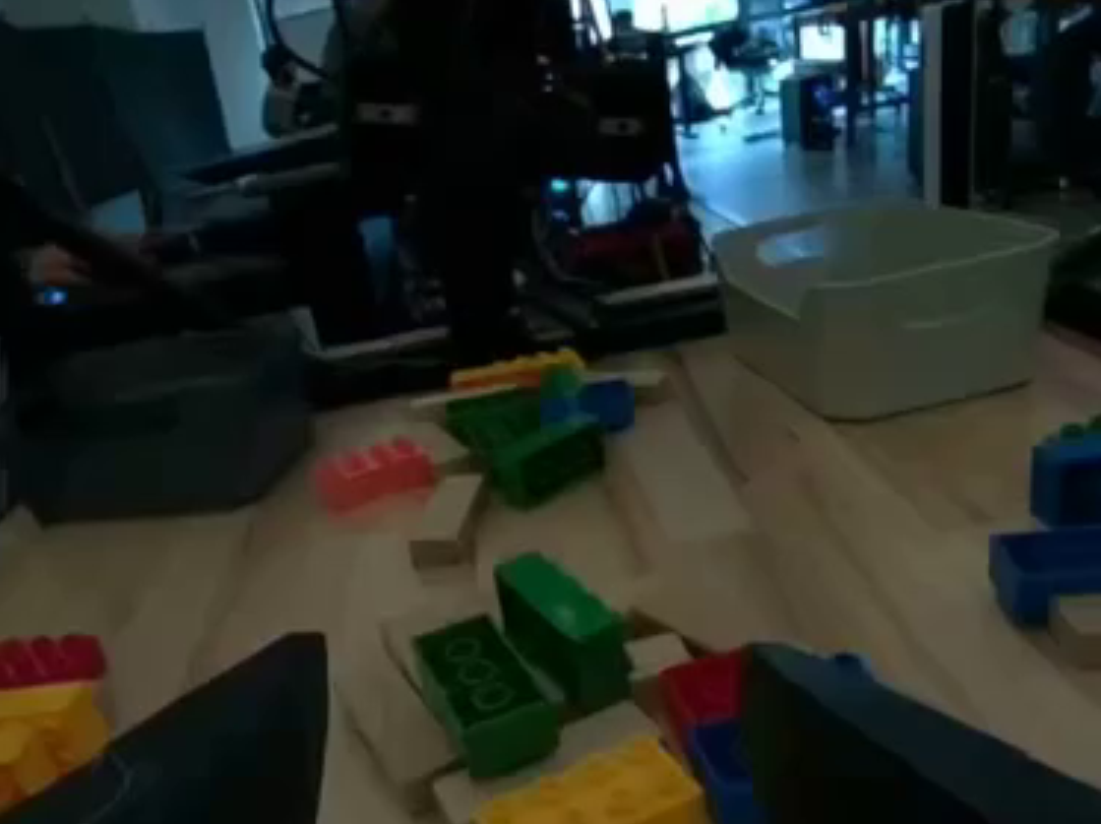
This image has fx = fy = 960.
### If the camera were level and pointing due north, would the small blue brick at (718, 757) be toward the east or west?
east

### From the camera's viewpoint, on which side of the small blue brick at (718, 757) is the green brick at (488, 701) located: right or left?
left

